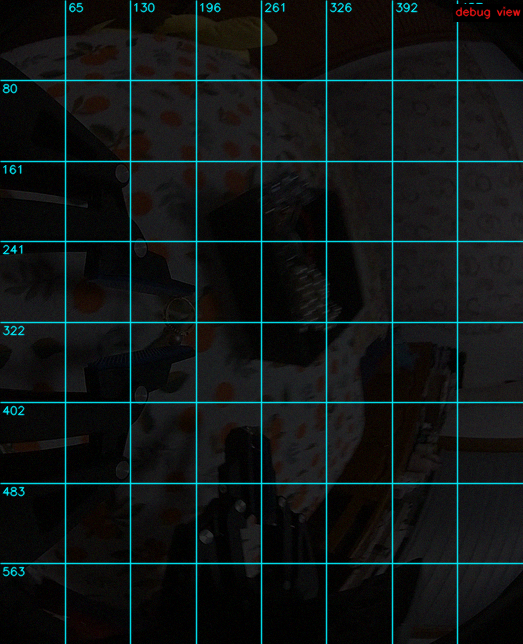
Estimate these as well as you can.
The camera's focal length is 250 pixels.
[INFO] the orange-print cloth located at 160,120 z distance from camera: 143 mm
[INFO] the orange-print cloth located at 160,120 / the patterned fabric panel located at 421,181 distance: 1986 mm
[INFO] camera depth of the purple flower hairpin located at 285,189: 145 mm
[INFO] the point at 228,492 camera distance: 107 mm
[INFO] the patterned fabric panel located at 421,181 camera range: 1287 mm
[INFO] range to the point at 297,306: 212 mm
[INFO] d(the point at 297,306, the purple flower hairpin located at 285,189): 102 mm
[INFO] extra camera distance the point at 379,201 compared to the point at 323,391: 1306 mm
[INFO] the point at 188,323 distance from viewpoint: 171 mm
